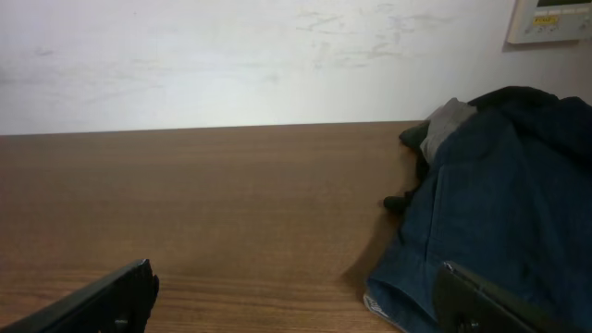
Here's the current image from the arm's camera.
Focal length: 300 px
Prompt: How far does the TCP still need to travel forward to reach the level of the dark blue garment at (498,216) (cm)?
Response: 16.8

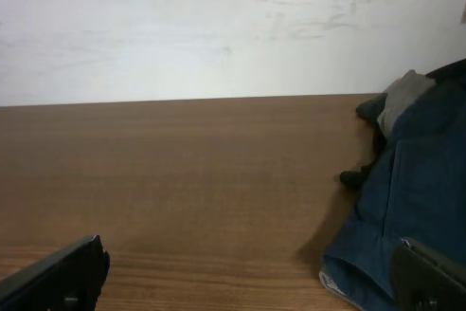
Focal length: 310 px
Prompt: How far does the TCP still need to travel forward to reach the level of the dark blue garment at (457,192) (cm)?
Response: 16.8

